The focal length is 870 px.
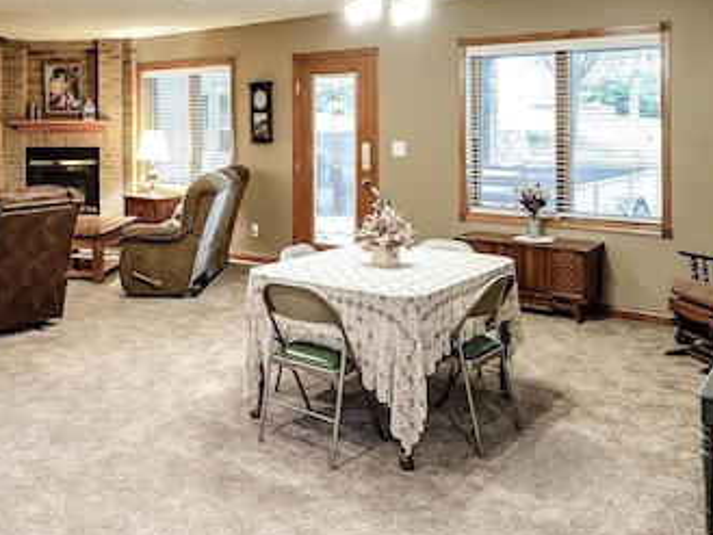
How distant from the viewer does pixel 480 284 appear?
430 centimetres

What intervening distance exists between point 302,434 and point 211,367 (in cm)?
127

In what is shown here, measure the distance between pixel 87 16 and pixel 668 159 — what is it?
5.07 metres

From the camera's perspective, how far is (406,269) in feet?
14.3

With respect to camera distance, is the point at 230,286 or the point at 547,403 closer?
the point at 547,403

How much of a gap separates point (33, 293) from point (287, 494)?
313 cm

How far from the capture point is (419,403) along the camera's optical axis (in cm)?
373

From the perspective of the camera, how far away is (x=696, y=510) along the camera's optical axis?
11.5ft

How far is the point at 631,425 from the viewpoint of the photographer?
448 cm

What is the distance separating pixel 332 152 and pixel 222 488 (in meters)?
5.35

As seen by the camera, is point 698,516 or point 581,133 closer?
point 698,516

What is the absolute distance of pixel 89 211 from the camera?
390 inches

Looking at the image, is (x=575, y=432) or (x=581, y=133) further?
(x=581, y=133)

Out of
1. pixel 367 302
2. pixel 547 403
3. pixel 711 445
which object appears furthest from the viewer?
pixel 547 403

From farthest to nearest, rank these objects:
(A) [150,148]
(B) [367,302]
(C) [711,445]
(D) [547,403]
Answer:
(A) [150,148] → (D) [547,403] → (B) [367,302] → (C) [711,445]

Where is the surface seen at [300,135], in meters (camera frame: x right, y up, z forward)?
(-0.56, 1.31, 8.55)

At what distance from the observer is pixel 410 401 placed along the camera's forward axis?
3727 millimetres

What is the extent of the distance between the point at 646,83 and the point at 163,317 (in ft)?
13.2

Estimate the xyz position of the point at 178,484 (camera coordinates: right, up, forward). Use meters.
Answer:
(-0.72, -0.88, 3.49)

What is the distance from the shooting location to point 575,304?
6.70 metres

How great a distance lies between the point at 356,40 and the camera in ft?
26.4

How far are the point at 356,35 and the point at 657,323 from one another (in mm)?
3579

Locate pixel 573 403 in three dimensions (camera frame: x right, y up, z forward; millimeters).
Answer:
(1106, -706, 4787)
